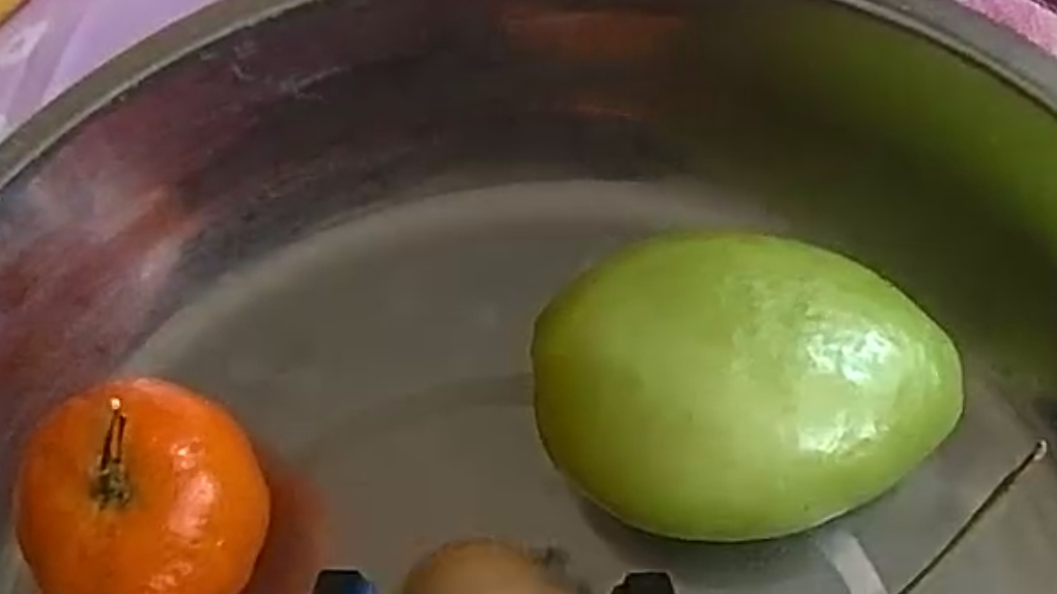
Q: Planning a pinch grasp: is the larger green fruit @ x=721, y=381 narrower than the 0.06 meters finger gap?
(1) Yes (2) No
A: 1
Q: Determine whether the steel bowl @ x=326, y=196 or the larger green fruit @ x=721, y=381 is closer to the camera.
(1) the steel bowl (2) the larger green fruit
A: 2
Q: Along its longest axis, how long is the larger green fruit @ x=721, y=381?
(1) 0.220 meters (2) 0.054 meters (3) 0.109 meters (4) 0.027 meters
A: 2
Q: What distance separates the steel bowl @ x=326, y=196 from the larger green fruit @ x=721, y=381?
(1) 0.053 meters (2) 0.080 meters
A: 2
